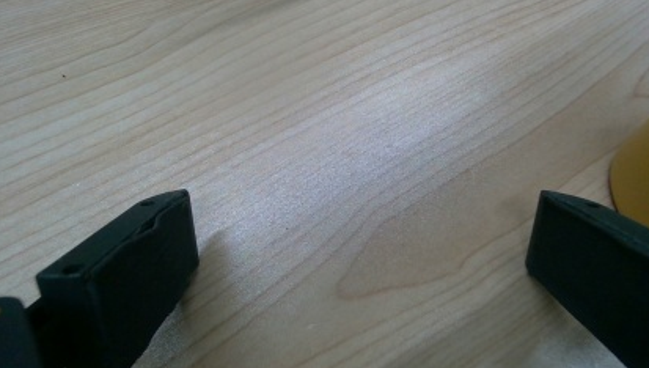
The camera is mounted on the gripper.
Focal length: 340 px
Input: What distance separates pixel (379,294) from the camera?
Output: Close to 0.09 m.
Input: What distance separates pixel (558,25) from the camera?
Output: Close to 0.14 m.
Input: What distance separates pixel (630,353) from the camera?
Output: Close to 0.06 m.
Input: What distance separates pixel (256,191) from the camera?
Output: Close to 0.11 m.
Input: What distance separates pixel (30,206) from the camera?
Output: Close to 0.10 m.
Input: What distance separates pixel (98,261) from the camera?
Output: Close to 0.05 m.
